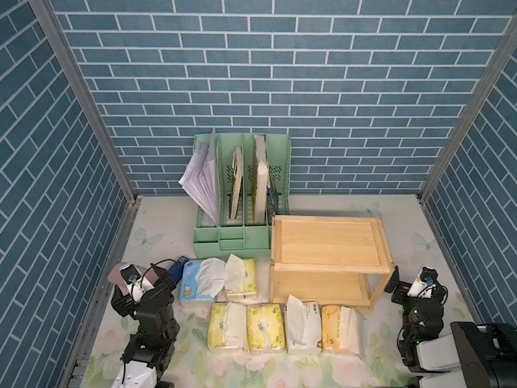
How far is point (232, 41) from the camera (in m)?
0.83
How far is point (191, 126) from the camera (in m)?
1.03
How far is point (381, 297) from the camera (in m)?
0.96
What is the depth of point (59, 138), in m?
0.84
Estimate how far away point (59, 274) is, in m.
0.84
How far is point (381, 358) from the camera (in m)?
0.84
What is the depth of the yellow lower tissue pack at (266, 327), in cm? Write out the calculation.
Edges: (248, 327), (285, 327)
Real size ≈ 10.3 cm
Apparent size = 285 − 248 = 37 px
Focal length ≈ 310 px
Distance = focal length × real size ÷ apparent size = 310 × 10.3 ÷ 37 = 86.3 cm
